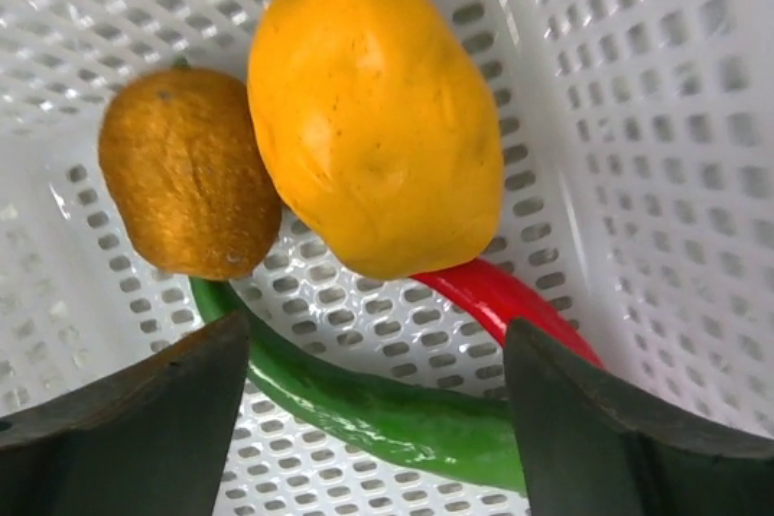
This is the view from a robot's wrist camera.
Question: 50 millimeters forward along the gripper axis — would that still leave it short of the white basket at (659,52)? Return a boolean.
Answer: False

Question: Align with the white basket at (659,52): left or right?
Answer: right

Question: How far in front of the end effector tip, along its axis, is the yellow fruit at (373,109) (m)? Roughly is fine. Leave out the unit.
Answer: 0.03

